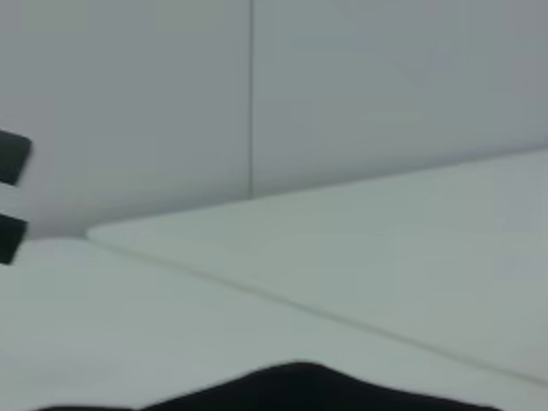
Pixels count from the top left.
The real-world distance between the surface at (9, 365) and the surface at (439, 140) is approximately 0.675 metres.
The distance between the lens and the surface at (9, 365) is 0.643 metres.
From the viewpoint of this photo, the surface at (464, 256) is 0.883 metres away.
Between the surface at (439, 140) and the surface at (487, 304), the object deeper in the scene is the surface at (439, 140).
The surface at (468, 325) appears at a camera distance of 0.718 metres.
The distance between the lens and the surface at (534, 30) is 1.282 metres.
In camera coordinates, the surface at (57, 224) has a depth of 0.974 metres.
